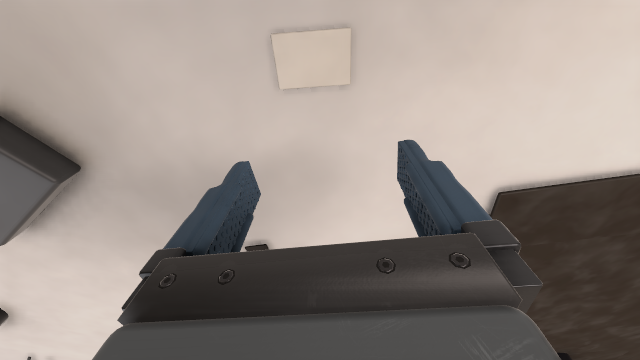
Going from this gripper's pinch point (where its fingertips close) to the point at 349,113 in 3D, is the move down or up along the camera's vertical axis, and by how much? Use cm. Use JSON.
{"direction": "up", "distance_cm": 5.3}

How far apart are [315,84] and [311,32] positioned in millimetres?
36

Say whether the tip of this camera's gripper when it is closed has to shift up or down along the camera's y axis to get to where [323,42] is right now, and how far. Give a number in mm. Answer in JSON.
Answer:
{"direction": "up", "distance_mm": 96}

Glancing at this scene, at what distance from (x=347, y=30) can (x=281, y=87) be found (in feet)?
0.215

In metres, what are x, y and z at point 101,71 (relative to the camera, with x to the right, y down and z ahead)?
(-0.176, -0.087, 0.185)

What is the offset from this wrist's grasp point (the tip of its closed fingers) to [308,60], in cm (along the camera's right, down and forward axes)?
(-1.2, -8.6, 2.6)

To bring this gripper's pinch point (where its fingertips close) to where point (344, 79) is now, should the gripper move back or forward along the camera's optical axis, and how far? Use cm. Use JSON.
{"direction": "forward", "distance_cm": 3.5}

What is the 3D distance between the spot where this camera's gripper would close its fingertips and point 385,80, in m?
0.100

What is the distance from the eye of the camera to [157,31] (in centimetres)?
17.0

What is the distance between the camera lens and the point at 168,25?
168 millimetres

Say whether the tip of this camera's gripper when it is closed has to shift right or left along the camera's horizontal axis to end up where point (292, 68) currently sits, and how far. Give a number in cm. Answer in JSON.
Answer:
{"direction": "left", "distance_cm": 2.4}

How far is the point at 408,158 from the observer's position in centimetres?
12.2

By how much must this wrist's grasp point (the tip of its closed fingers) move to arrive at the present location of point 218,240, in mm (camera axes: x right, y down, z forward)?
(-49, 35, -48)

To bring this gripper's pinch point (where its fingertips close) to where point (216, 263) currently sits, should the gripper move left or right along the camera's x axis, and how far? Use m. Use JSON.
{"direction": "left", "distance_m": 0.033}

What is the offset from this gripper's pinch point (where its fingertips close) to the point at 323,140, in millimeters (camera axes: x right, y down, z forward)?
(1, -31, 70)

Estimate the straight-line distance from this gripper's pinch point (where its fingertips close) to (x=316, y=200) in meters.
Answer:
0.120

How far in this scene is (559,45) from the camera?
17.8 cm

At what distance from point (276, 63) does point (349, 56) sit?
0.057 meters

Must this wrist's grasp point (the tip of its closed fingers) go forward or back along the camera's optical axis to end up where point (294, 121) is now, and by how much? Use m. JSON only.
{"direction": "forward", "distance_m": 0.058}

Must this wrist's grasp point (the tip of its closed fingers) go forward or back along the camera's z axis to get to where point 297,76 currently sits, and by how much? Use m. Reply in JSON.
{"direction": "forward", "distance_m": 0.033}
